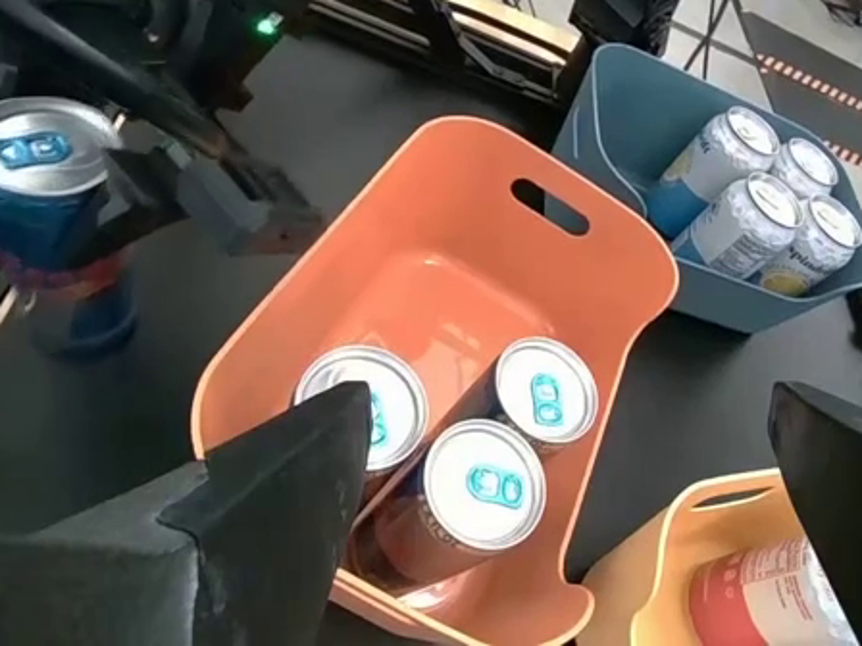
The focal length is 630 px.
If a person described the silver-topped soda can @ 735,239 as being to the left of the blue can @ 33,139 here, did they get it right?
1) no
2) yes

1) no

Picture a shutter sliding down over the image from the top. Which gets covered first: the silver-topped soda can @ 735,239 or the blue can @ 33,139?
1) the silver-topped soda can
2) the blue can

2) the blue can

Is the claim 'the blue can @ 33,139 is nearer the camera than the silver-topped soda can @ 735,239' true?
1) no
2) yes

2) yes

Sorting the blue can @ 33,139 and the silver-topped soda can @ 735,239 by pixel x in ascending order, which comes first, the blue can @ 33,139 or the silver-topped soda can @ 735,239?
1) the silver-topped soda can
2) the blue can

2) the blue can

